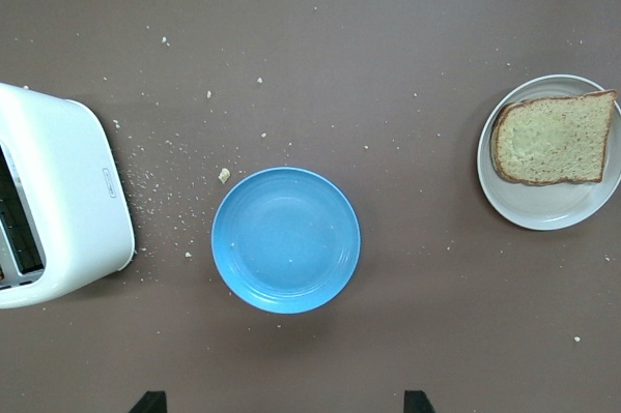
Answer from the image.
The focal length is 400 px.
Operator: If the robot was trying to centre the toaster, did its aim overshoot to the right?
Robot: yes
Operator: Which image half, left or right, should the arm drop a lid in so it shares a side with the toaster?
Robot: left
